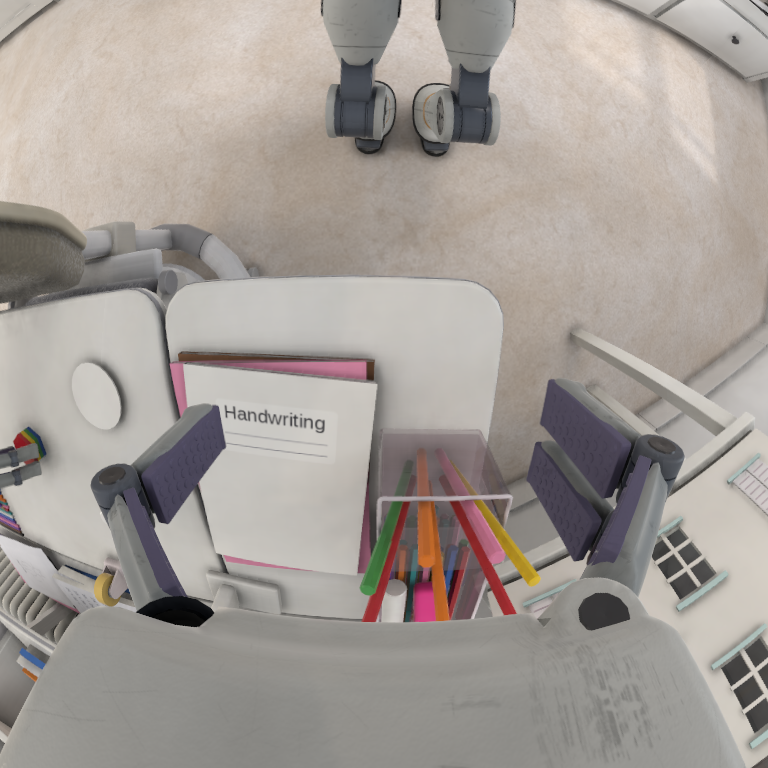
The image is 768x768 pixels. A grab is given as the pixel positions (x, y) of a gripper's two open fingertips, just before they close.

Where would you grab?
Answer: [[98, 357], [117, 429]]

